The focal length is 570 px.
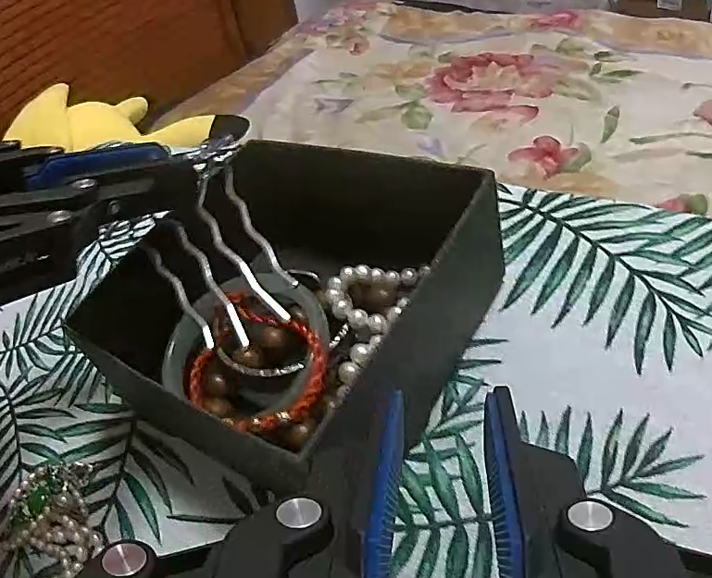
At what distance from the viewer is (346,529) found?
81 millimetres

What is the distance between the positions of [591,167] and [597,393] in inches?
25.22

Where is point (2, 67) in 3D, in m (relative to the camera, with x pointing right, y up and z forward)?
(-0.666, 0.388, 0.843)

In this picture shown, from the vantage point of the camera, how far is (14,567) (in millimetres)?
194

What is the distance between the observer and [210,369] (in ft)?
0.704

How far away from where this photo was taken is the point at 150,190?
0.188 metres

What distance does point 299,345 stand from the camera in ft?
0.688

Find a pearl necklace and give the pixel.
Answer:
[358,318]

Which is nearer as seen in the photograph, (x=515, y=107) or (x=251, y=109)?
(x=515, y=107)

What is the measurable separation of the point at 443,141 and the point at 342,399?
0.781 metres

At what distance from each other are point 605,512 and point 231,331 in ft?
0.557

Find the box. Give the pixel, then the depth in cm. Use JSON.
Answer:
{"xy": [448, 242], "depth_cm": 18.1}

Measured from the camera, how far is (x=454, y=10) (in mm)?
1314

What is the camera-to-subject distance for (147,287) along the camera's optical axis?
235 millimetres

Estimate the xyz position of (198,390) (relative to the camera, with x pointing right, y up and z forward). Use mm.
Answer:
(-61, -39, 210)

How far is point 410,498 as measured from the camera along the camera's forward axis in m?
0.182

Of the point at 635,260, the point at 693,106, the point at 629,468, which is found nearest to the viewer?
the point at 629,468

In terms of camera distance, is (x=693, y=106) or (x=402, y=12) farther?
(x=402, y=12)

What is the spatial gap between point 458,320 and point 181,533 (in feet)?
0.430
